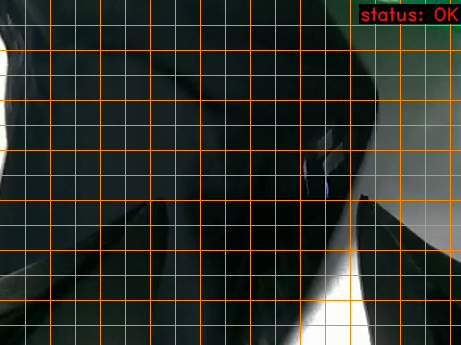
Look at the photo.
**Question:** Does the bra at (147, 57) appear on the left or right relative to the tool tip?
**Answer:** left

